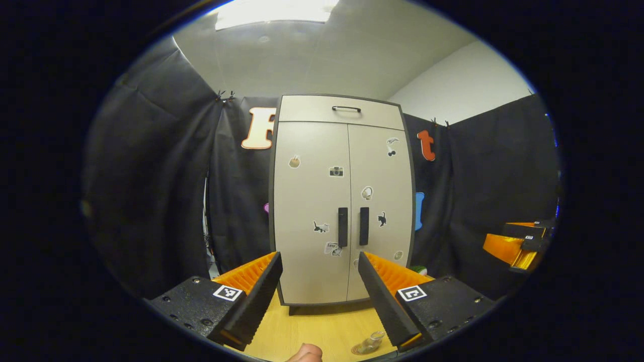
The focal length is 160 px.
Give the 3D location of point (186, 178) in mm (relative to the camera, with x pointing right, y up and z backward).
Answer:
(-657, 28, -578)

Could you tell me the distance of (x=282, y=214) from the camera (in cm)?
46.8

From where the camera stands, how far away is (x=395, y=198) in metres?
0.500

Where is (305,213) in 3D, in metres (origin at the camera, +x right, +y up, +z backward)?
(-0.049, -0.100, -0.468)

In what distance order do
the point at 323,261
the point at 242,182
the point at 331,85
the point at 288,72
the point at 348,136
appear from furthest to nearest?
the point at 331,85
the point at 288,72
the point at 242,182
the point at 348,136
the point at 323,261

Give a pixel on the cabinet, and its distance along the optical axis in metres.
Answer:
(342, 201), 0.481 metres

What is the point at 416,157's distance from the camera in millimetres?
896

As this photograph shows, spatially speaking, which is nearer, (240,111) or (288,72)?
(240,111)

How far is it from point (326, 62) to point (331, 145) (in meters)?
1.987

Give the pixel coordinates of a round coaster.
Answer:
(363, 348)

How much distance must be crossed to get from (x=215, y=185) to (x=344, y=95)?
819 millimetres

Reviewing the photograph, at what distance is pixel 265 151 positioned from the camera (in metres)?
0.832

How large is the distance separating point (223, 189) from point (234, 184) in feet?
0.230

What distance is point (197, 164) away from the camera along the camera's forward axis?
64.6 cm

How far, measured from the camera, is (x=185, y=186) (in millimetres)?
576

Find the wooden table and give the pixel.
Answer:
(312, 332)

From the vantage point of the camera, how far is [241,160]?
820 mm

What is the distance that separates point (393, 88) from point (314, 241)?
8.648 feet

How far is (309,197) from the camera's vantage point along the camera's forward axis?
475 millimetres

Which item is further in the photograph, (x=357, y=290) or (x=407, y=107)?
(x=407, y=107)
